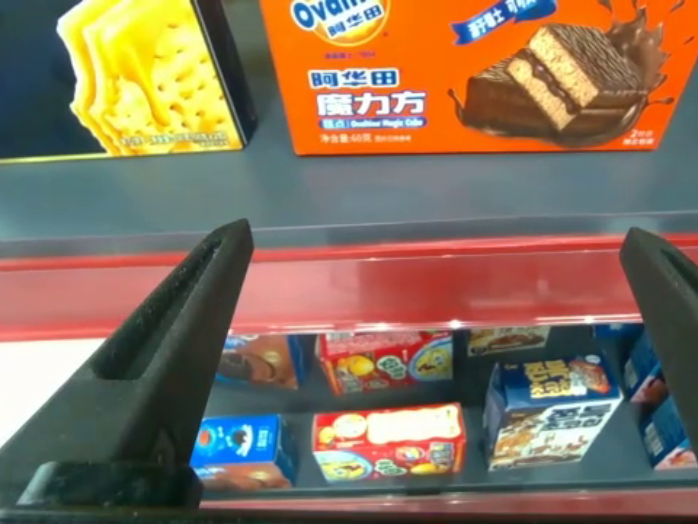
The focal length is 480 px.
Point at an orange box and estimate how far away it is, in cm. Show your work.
Location: (416, 74)
Edge pixels: (278, 77), (688, 77)
Size in the image = 688 - 278 = 410 px
True size ≈ 17.7 cm
Distance from the camera = focal length * true size / size in the image = 480 * 17.7 / 410 = 20.7 cm
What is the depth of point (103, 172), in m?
0.23
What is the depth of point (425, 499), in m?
0.49
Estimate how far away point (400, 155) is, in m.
0.23
